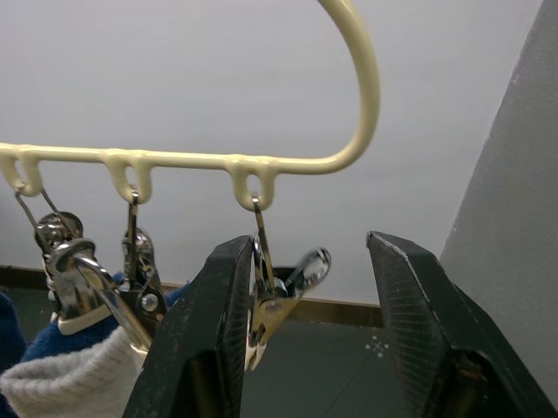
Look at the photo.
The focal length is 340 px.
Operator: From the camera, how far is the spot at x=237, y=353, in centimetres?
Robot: Estimated at 7.3cm.
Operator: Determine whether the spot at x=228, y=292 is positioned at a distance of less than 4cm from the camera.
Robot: no
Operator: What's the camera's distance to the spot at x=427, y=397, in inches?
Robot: It's roughly 2.6in from the lens.
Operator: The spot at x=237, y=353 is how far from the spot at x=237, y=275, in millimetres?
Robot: Approximately 17mm.
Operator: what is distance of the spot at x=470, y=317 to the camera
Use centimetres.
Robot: The camera is 6.4cm from the spot at x=470, y=317.
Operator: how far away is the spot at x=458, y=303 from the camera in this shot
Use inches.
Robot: The spot at x=458, y=303 sits about 2.6in away.
